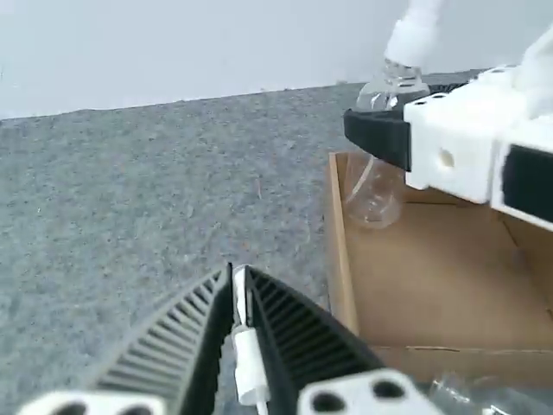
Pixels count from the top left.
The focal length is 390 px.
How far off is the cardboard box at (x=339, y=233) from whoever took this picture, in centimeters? 24.7 centimeters
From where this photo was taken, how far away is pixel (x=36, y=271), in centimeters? 31.4 centimeters
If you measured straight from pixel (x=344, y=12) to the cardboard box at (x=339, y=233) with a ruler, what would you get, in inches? 14.3 inches
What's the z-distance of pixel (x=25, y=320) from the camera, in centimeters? 28.2 centimeters
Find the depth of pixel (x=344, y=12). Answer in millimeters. 492 millimeters
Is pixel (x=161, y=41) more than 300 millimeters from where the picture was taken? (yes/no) Yes
